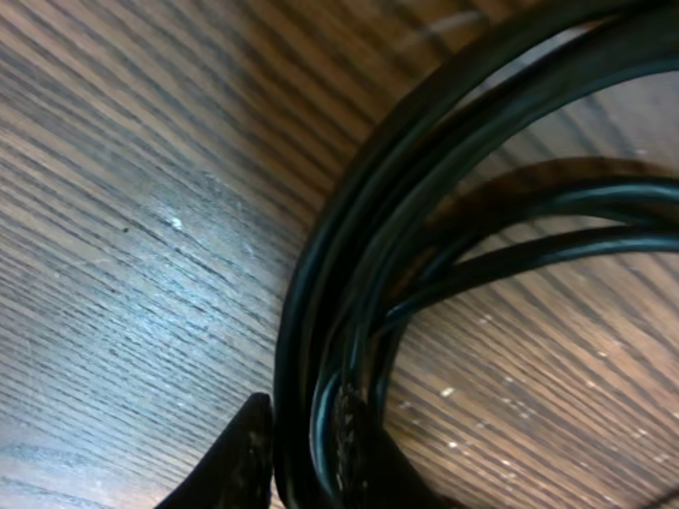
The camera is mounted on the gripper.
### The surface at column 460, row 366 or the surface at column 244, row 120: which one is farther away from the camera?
The surface at column 460, row 366.

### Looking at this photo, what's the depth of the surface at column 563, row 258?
92 mm.

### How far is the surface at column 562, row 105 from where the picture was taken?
79 mm.

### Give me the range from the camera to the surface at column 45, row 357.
106 mm.

